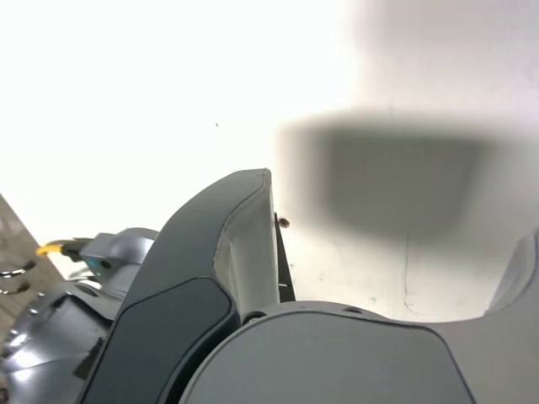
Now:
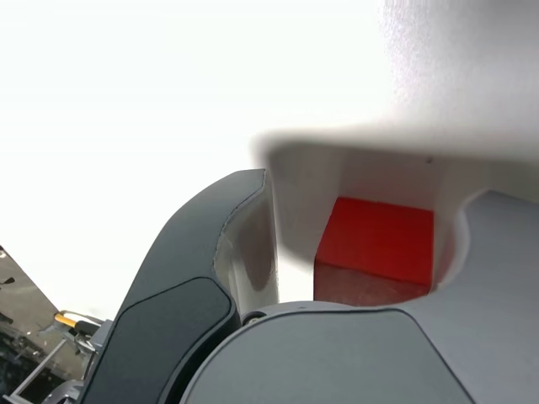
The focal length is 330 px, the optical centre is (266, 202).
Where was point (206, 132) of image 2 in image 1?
out of view
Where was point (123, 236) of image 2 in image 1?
[118, 35]
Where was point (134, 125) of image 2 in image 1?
out of view
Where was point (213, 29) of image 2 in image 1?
out of view
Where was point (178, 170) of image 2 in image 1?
out of view
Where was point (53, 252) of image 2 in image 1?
[30, 125]
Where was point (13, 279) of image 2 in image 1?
out of view
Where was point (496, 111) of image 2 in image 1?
out of view
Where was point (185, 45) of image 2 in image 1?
out of view
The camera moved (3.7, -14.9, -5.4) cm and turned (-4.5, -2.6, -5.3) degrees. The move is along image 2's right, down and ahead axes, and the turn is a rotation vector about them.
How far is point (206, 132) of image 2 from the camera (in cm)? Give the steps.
Match in image 1: out of view, so can't triangulate
Estimated depth ≈ 15.4 cm
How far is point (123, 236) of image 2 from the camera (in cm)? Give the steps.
Match in image 1: (118, 35)
Lens distortion: small
Corrected for the turn = (118, 35) rotated by (4.5, 2.6, 5.3) degrees = (147, -8)
Shift in y = -8 − 236 = -244 px
Pixels from centre = -8 − 202 = -210 px
Depth = (focal length × move down − pixels from centre × move ahead) ÷ shift = (330 × (-14.9) − (-210) × (-5.4)) ÷ (-244) = (-4917 − 1134) ÷ (-244) = -6051 ÷ (-244) = 24.8 cm
